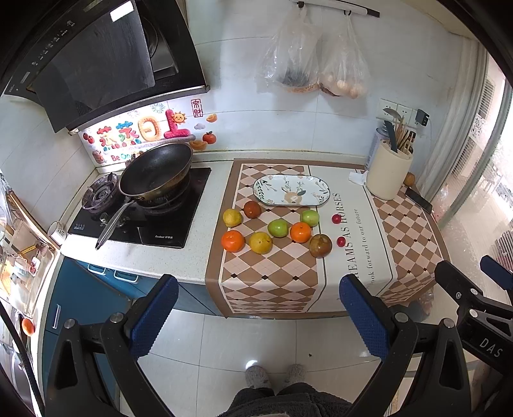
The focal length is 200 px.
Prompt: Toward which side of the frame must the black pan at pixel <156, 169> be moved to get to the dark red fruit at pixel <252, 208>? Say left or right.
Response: right

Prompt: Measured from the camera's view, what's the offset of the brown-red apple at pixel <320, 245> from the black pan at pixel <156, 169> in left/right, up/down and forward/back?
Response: 596 mm right / 278 mm down / 215 mm back

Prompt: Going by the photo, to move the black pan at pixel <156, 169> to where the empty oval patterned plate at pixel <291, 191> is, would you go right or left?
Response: right

